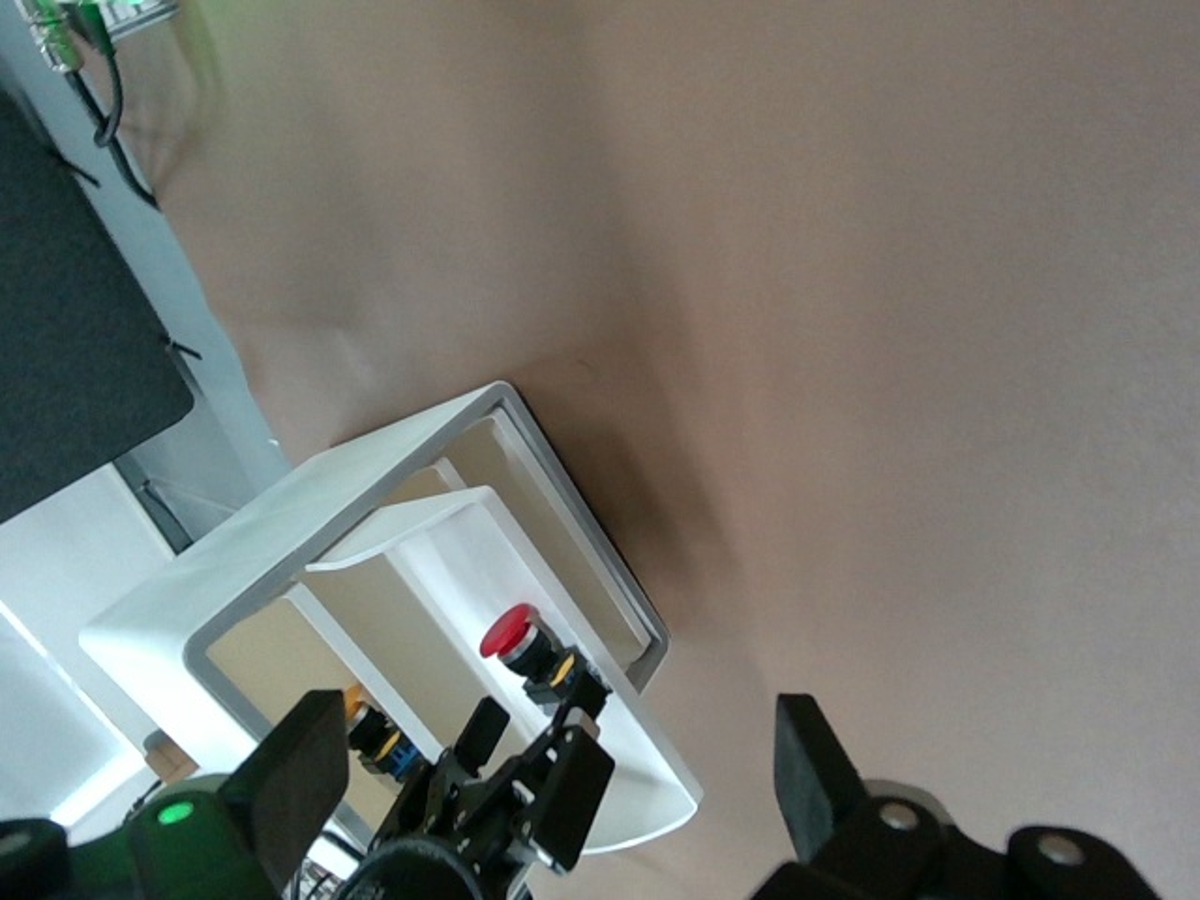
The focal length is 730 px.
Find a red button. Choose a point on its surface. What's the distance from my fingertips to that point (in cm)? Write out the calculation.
Where the fingertips would meet: pixel (560, 732), depth ≈ 16.4 cm
Red button: pixel (501, 638), depth ≈ 42.4 cm
Forward = object depth − fingertip depth = 42.4 − 16.4 = 26.0 cm
Right of the fingertips ≈ -5.1 cm
Down from the fingertips ≈ 4.3 cm
Straight-line distance = √(forward² + right² + down²) = √(26.0² + (-5.1)² + 4.3²) = 26.8 cm
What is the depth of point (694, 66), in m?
0.353
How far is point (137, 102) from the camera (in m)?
0.634
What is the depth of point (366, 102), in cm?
48.4
